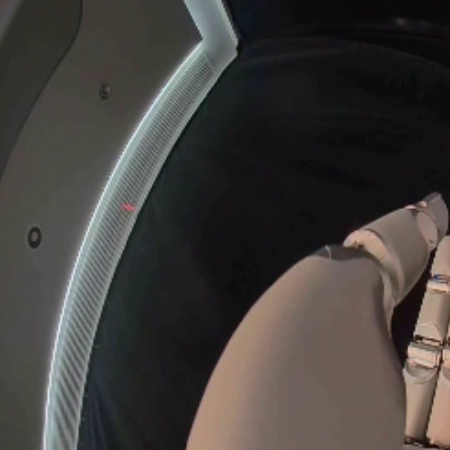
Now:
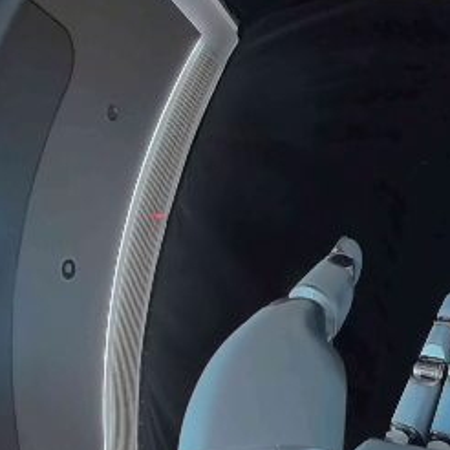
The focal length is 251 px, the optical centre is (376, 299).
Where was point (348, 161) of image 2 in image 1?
[321, 200]
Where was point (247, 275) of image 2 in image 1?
[209, 289]
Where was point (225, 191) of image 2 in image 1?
[200, 200]
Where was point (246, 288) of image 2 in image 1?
[205, 302]
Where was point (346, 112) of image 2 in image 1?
[326, 152]
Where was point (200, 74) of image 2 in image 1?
[195, 77]
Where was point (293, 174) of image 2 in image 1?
[267, 201]
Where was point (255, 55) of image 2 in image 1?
[250, 74]
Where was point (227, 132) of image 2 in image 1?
[211, 143]
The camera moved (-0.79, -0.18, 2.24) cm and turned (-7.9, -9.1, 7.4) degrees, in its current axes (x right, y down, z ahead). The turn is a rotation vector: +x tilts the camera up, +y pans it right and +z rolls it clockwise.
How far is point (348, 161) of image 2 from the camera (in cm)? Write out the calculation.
Match in image 1: (321, 200)
Lens distortion: too large to triangulate
Depth by eye ≈ 72.7 cm
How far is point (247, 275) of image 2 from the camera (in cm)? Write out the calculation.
Match in image 1: (209, 289)
Lens distortion: too large to triangulate
Depth by eye ≈ 78.9 cm
